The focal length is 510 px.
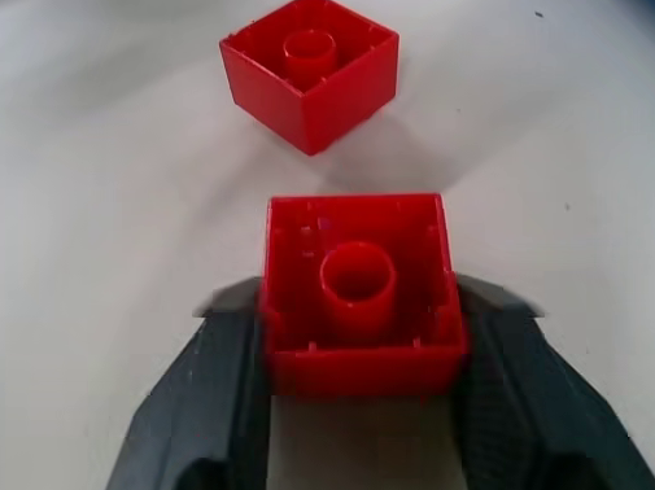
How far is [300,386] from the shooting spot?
8.5 centimetres

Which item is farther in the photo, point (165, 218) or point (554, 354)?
point (165, 218)

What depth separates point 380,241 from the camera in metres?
0.096

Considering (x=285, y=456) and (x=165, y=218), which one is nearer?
(x=285, y=456)

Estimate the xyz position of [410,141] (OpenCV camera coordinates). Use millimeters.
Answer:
(22, -27, 134)

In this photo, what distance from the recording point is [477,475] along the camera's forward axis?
0.072 metres

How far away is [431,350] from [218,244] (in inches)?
2.51

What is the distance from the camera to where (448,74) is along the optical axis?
148mm

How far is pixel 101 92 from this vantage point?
0.155 m

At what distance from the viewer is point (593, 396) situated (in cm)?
6.5

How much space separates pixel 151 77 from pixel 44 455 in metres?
0.112

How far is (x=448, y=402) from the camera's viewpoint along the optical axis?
0.089m

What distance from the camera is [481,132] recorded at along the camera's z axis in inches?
5.25

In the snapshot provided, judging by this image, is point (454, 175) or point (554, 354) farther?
point (454, 175)

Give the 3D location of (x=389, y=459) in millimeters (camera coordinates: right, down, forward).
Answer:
(10, 36, 85)

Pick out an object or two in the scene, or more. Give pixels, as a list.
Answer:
- red block (359, 292)

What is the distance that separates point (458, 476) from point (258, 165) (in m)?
0.088

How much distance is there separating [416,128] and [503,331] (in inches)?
3.06
